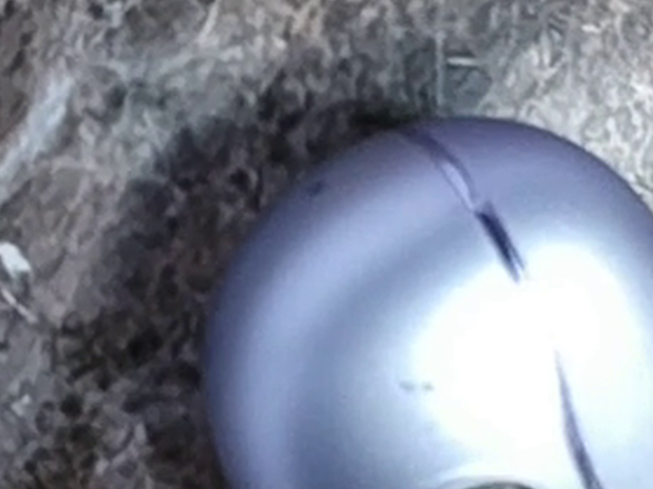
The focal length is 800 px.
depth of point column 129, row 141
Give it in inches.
Somewhere near 3 inches.
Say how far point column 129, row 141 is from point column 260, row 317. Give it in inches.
Roughly 1 inch.
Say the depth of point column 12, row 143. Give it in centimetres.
Roughly 7 centimetres from the viewpoint.
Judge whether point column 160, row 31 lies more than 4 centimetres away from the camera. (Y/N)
Y
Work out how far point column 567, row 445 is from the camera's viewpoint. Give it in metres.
Roughly 0.06 metres from the viewpoint.
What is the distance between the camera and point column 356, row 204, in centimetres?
Its depth is about 6 centimetres.
